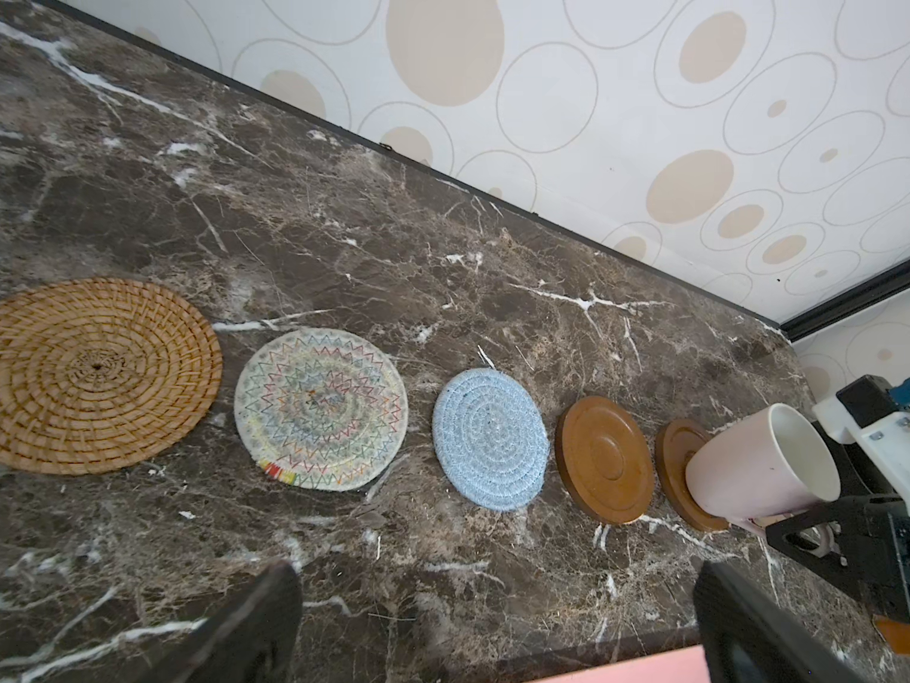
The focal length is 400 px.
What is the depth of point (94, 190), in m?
0.25
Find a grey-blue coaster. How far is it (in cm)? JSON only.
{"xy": [489, 437], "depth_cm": 31.8}
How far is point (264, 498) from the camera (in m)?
0.23
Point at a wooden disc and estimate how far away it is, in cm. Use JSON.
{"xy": [601, 444], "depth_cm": 37.3}
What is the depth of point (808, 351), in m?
0.76
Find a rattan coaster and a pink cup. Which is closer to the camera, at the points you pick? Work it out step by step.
Rattan coaster: pixel (83, 372), depth ≈ 21.2 cm
Pink cup: pixel (764, 469), depth ≈ 33.1 cm
Compare the depths: 21.2 < 33.1
Closer: rattan coaster
